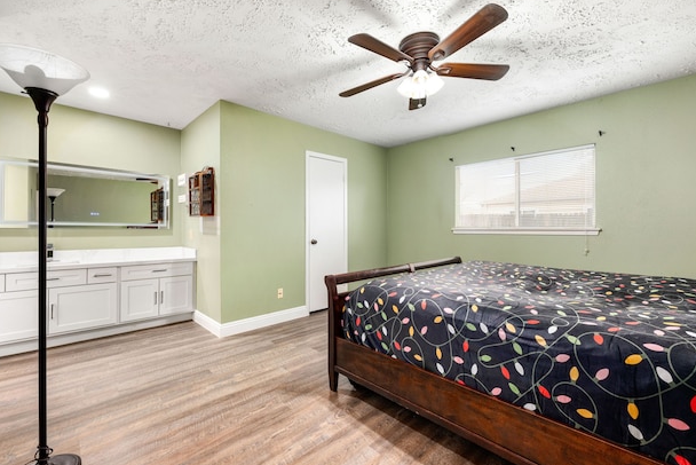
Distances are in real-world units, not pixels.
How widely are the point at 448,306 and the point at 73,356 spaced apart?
3.19 meters

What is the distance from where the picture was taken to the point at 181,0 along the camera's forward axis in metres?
1.79

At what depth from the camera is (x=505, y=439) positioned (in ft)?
4.40

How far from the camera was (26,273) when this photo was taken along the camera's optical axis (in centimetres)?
272

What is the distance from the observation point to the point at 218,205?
320 centimetres

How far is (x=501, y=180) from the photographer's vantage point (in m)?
3.75

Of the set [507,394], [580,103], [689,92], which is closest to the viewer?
[507,394]

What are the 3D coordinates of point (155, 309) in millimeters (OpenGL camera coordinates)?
(-2141, -858, -3391)

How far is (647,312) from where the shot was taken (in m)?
1.38

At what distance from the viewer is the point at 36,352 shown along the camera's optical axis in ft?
9.30

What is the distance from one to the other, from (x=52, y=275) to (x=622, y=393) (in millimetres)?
4069

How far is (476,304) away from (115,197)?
4013 millimetres

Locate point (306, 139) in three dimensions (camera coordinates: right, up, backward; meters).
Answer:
(-0.54, 1.20, -3.94)

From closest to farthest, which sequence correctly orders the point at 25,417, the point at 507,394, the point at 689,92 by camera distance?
the point at 507,394 < the point at 25,417 < the point at 689,92

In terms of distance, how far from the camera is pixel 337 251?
14.2 feet

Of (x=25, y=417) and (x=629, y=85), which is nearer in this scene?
(x=25, y=417)

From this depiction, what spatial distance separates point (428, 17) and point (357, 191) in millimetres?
2793

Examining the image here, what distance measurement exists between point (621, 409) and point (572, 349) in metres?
0.21

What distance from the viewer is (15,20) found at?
1.93 m

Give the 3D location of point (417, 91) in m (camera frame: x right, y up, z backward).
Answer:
(0.47, 0.96, -2.07)

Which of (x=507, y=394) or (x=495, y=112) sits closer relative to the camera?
(x=507, y=394)

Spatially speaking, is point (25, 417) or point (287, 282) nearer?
point (25, 417)

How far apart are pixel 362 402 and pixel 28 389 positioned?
2.35m
